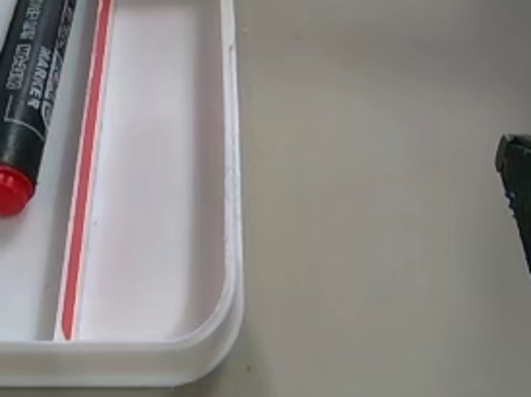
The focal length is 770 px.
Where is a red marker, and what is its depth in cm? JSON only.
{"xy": [24, 61], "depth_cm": 18.4}
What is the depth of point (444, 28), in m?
0.207
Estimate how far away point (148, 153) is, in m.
0.182
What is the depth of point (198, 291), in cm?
15.8
